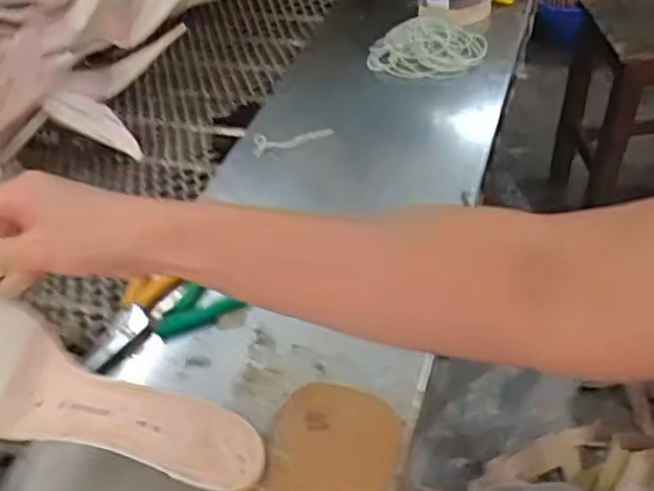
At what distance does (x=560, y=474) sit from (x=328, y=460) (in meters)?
0.770

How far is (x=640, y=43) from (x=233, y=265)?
1214 mm

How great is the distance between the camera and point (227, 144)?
2.460ft

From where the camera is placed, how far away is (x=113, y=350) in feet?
1.609

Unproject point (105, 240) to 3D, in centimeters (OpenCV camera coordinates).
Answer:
(-11.9, -0.3, 37.0)

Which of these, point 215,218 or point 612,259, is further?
point 215,218

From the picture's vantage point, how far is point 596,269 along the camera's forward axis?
1.041ft

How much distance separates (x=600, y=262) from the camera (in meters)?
0.317

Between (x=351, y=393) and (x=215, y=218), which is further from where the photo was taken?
(x=351, y=393)

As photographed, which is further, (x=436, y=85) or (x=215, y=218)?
(x=436, y=85)

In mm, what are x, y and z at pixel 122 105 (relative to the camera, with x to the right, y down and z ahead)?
(-233, -160, 785)

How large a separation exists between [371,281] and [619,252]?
0.118 meters

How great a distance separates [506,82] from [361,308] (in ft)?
1.466

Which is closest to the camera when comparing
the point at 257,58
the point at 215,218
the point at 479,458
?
the point at 215,218

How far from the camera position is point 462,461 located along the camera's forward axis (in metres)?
1.136

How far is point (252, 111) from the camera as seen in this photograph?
76.6 cm

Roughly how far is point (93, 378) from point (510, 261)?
0.254 m

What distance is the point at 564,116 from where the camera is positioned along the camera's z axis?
154.9 centimetres

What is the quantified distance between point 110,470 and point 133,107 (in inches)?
18.50

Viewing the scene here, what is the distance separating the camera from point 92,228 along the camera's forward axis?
372 millimetres

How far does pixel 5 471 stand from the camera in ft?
1.470

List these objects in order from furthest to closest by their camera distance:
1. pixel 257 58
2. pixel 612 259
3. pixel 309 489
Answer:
pixel 257 58, pixel 309 489, pixel 612 259

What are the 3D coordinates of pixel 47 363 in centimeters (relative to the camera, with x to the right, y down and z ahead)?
(-17.0, 7.2, 41.6)
